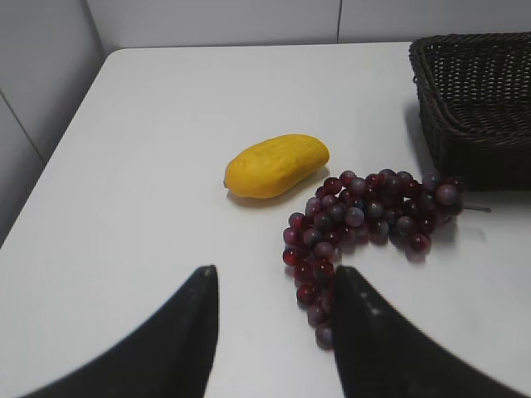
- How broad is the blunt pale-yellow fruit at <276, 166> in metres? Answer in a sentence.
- It's about 0.060 m across.
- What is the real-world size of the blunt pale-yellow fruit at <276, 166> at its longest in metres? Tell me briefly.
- 0.120 m.
